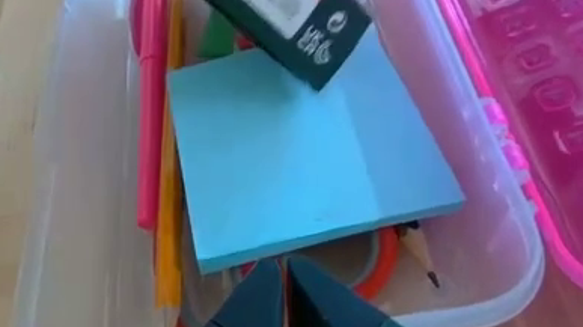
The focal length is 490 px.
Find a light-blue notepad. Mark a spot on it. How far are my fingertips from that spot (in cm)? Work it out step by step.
Where the fingertips would meet: at (290, 278), depth ≈ 10.9 cm
Light-blue notepad: at (315, 168), depth ≈ 15.0 cm
Ahead = object depth - fingertip depth = 15.0 - 10.9 = 4.1 cm
Right of the fingertips ≈ 1.2 cm
Down from the fingertips ≈ -2.7 cm
Straight-line distance = √(ahead² + right² + down²) = √(4.1² + 1.2² + (-2.7)²) = 5.1 cm
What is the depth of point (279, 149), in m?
0.156
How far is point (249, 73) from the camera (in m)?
0.176
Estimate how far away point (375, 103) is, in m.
0.159
